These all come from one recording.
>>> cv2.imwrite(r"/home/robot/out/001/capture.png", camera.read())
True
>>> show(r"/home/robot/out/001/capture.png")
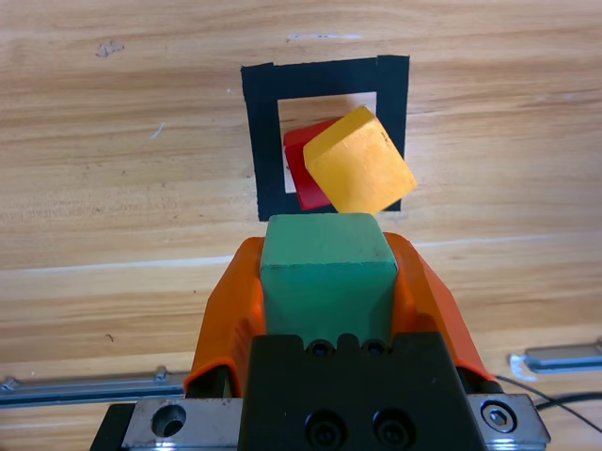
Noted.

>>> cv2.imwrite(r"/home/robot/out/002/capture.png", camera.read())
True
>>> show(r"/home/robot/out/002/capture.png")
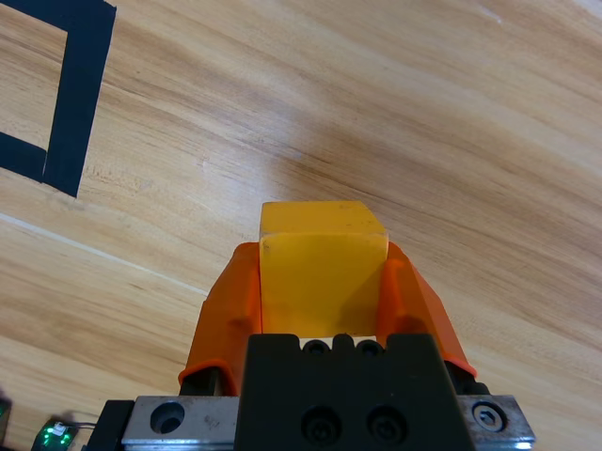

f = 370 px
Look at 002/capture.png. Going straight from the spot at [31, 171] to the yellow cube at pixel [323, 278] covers 0.183 metres.
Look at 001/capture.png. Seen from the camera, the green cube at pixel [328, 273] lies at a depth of 0.111 metres.
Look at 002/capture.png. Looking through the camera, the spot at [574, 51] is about 0.172 metres away.
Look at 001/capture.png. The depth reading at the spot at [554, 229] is 0.276 metres.
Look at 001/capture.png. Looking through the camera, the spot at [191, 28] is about 0.214 metres away.
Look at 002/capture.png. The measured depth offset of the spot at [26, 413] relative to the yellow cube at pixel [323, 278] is 0.148 metres.
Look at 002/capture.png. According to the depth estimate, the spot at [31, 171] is 0.203 metres from the camera.
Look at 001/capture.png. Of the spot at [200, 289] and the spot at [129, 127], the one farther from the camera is the spot at [200, 289].
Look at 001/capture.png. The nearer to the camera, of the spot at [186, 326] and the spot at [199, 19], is the spot at [199, 19].
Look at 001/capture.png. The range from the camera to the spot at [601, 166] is 0.255 metres.
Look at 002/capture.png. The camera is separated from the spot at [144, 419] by 0.076 metres.
